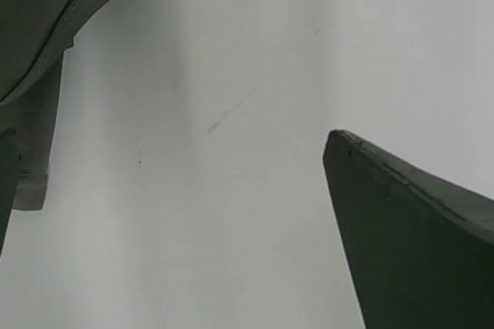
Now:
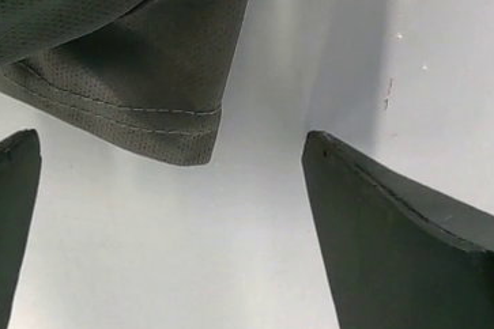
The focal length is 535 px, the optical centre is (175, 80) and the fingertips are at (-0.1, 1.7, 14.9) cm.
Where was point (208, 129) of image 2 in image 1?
[41, 185]
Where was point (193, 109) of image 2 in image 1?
[31, 172]
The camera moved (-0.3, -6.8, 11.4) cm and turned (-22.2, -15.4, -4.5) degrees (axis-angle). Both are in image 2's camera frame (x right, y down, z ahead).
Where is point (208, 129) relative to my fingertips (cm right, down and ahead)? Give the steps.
In image 1: (41, 185)
Lens distortion: small
Without the rotation = (41, 185) rotated by (22.2, 15.4, 4.5) degrees = (190, -31)
Disparity in y = -31 - 129 = -160 px
Pixels from centre = -31 - 80 = -111 px
Depth = (focal length * move down - pixels from centre * move ahead) / disparity = (535 * (-6.8) - (-111) * 11.4) / (-160) = (-3638 - (-1265.4)) / (-160) = -2372.6 / (-160) = 14.8 cm
Right of the camera = (x - centre x) * depth / focal length = (208 - 175) * 14.8 / 535 = 0.9 cm
Down from the camera = (y - centre y) * depth / focal length = (129 - 80) * 14.8 / 535 = 1.4 cm
Offset = (right, down, depth) - fingertips = (0.9, 1.4, 14.8) - (-0.1, 1.7, 14.9) = (1.0, -0.3, -0.1) cm
Would closing now pinch that exact spot? yes
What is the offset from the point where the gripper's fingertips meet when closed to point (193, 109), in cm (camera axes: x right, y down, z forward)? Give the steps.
In image 1: (31, 172)
Lens distortion: small
Without the rotation = (31, 172) rotated by (22.2, 15.4, 4.5) degrees = (181, -44)
Disparity in y = -44 - 109 = -153 px
Pixels from centre = -44 - 80 = -124 px
Depth = (focal length * move down - pixels from centre * move ahead) / disparity = (535 * (-6.8) - (-124) * 11.4) / (-153) = (-3638 - (-1413.6)) / (-153) = -2224.4 / (-153) = 14.5 cm
Right of the camera = (x - centre x) * depth / focal length = (193 - 175) * 14.5 / 535 = 0.5 cm
Down from the camera = (y - centre y) * depth / focal length = (109 - 80) * 14.5 / 535 = 0.8 cm
Offset = (right, down, depth) - fingertips = (0.5, 0.8, 14.5) - (-0.1, 1.7, 14.9) = (0.6, -0.9, -0.4) cm
Would closing now pinch that exact spot? yes
